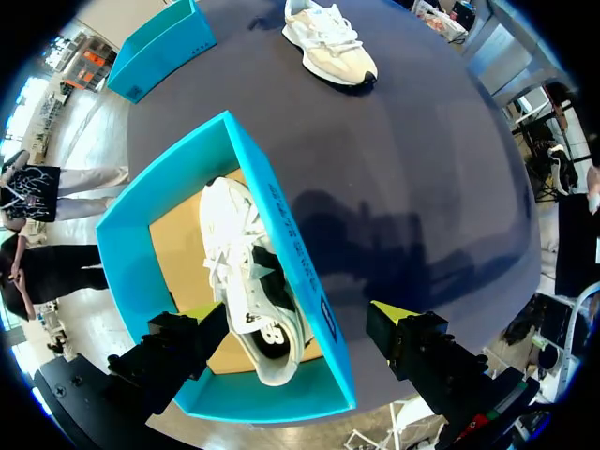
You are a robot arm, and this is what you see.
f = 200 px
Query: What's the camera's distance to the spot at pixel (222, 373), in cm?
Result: About 32.0 cm from the camera.
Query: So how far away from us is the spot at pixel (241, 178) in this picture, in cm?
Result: 30.8 cm or so.
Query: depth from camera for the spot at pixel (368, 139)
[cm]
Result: About 29.0 cm.
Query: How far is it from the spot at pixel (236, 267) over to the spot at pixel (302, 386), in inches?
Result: Somewhere around 8.4 in.
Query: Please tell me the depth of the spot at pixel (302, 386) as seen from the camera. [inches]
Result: Close to 9.3 in.
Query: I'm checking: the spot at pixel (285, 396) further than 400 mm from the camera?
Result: Nope
